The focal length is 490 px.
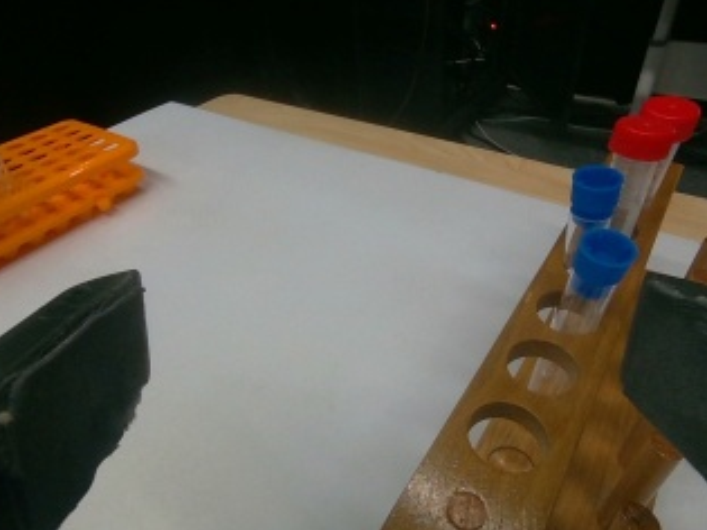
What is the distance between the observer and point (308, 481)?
22.5 centimetres

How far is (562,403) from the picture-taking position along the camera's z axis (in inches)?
5.95

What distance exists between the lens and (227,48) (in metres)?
1.49

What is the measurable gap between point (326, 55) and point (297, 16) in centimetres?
14.4

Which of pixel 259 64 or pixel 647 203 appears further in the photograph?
pixel 259 64

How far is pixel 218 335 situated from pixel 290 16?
148.1 cm

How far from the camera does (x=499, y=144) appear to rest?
180.4 cm

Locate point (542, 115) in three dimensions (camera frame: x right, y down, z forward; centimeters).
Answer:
(74.1, -58.9, 194.5)

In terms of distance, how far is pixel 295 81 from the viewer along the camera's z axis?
1.65 metres

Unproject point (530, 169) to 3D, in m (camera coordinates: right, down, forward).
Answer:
(0.169, -0.091, 0.471)

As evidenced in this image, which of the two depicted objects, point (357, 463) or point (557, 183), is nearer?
point (357, 463)

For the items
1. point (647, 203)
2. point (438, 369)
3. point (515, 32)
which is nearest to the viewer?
point (647, 203)

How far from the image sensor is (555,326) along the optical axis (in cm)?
18.0

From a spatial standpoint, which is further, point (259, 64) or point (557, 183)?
point (259, 64)

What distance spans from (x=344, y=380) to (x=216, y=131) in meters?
0.38

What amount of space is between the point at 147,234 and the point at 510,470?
0.32 m

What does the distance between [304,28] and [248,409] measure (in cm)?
152.3

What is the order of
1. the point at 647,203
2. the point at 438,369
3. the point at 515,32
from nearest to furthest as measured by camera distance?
the point at 647,203 → the point at 438,369 → the point at 515,32

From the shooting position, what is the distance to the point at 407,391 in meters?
0.26

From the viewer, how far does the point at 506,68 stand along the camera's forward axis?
6.578ft

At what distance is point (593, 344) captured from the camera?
16.9 centimetres

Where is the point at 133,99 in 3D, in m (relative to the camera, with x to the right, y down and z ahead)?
(-0.554, -0.415, 1.197)

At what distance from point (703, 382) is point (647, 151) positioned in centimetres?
14.3
